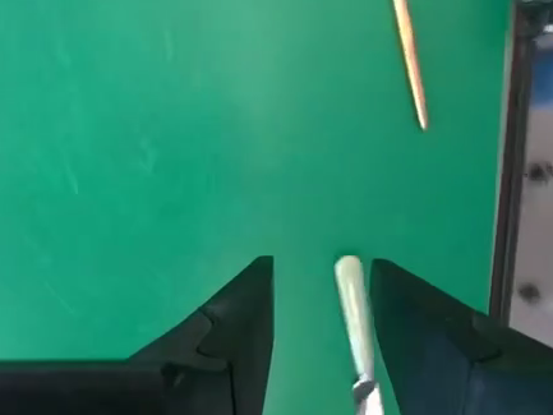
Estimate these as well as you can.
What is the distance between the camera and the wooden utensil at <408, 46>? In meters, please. Around 0.283 m
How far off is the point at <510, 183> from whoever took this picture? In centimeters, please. Around 31.7 cm
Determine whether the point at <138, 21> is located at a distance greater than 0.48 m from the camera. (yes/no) No
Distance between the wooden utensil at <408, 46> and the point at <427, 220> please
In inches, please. Around 5.1 in
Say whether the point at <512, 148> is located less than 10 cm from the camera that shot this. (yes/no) No
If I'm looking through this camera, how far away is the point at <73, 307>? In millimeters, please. Around 291 mm
